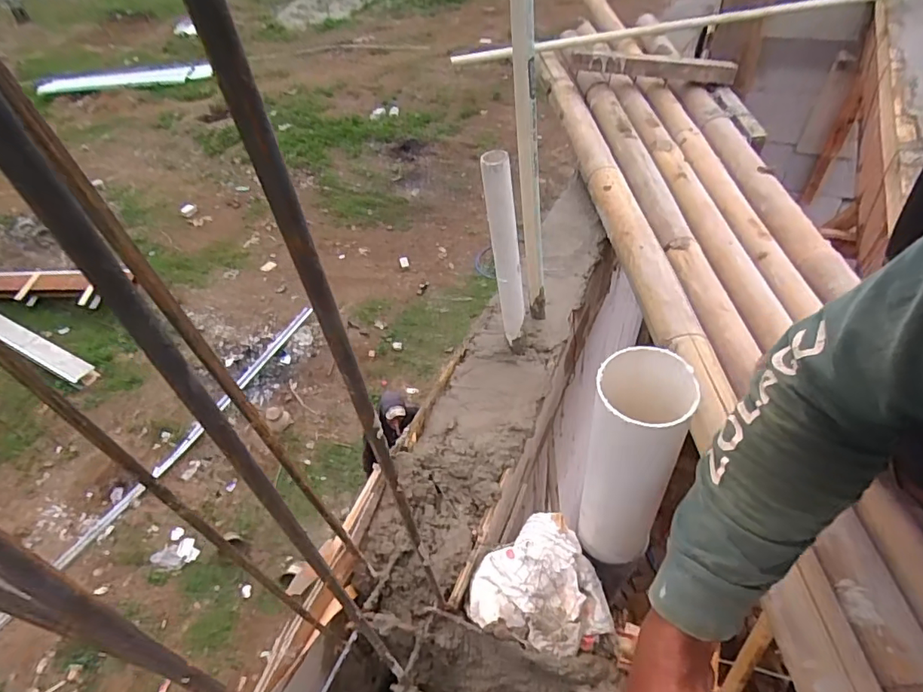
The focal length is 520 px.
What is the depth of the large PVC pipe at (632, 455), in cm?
49.0
